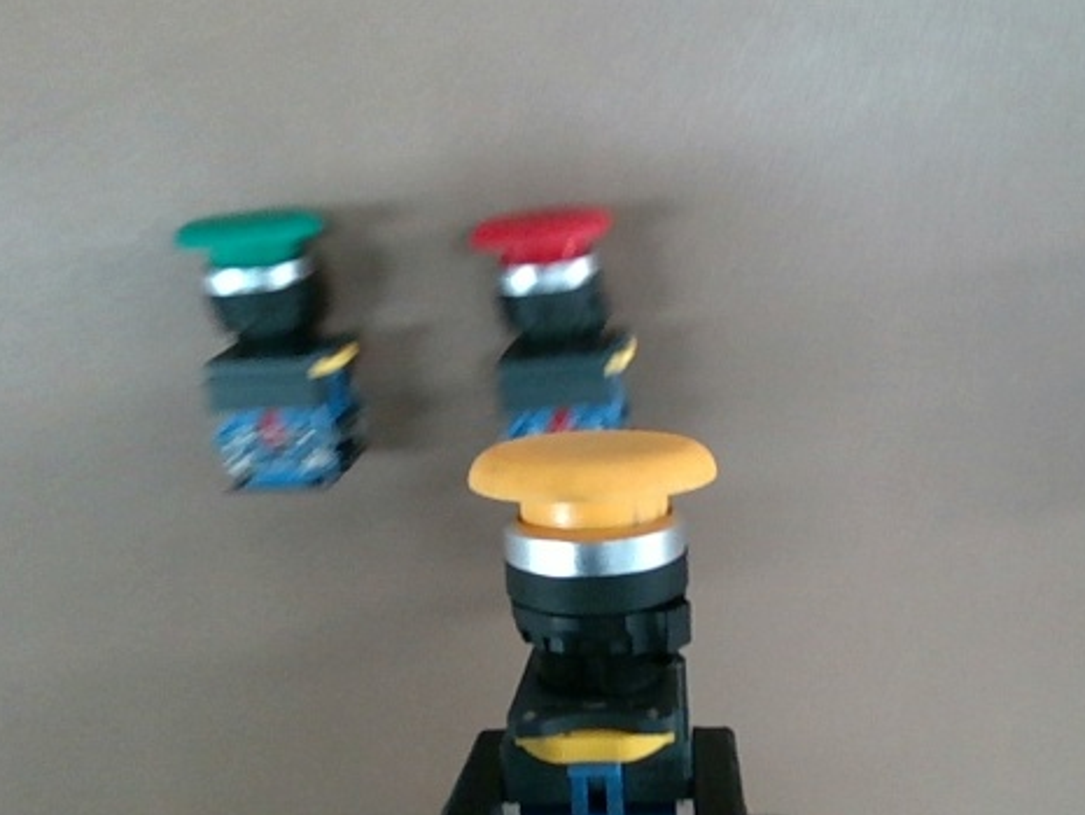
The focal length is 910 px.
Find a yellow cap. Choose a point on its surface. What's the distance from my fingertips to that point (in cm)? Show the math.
Where the fingertips would meet: at (604, 776), depth ≈ 16.4 cm
Yellow cap: at (572, 479), depth ≈ 13.9 cm
Forward = object depth - fingertip depth = 13.9 - 16.4 = -2.5 cm
Right of the fingertips ≈ -0.3 cm
Down from the fingertips ≈ -5.5 cm
Total distance = √(forward² + right² + down²) = √((-2.5)² + (-0.3)² + (-5.5)²) = 6.0 cm
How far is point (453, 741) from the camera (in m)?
0.330
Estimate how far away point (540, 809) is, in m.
0.141
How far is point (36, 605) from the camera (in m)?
0.317
